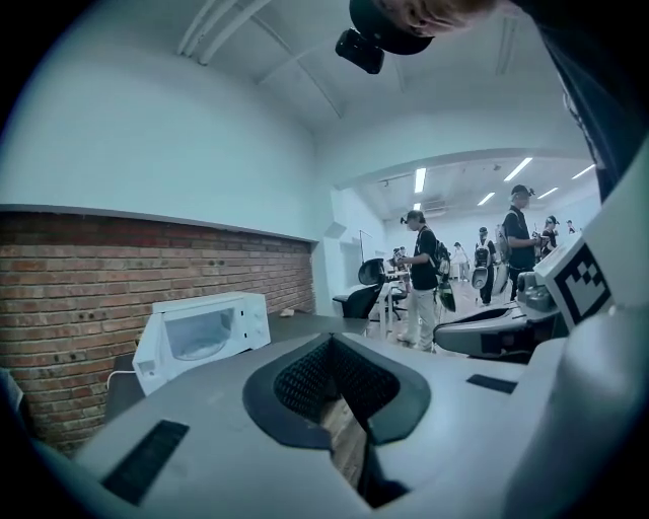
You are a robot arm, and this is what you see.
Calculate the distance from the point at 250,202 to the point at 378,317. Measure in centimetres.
About 270 cm, straight-line.
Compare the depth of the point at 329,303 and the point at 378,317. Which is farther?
The point at 378,317.
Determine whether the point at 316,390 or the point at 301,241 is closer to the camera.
The point at 316,390 is nearer the lens.
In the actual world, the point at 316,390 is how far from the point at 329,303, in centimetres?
Roughly 170 cm.
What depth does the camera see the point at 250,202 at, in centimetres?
100 cm from the camera.
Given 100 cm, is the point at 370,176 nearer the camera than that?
No
